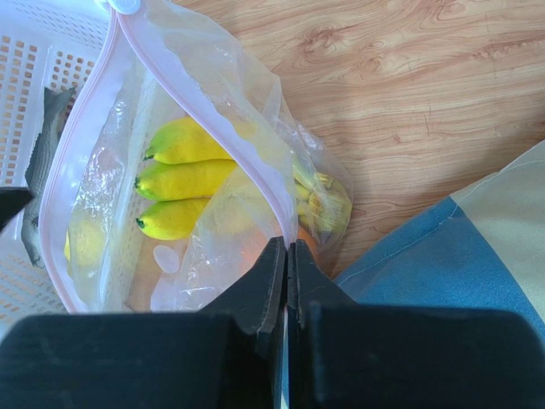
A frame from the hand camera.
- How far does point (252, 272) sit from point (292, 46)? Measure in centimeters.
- Close to 32.2 cm.
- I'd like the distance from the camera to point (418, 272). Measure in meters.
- 0.243 m from the camera.
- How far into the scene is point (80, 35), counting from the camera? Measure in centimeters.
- Roughly 41.5 cm.
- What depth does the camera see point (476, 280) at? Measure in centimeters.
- I'd say 21.5 cm.
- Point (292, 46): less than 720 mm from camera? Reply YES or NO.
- YES
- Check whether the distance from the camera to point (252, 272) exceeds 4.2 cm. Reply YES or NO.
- YES
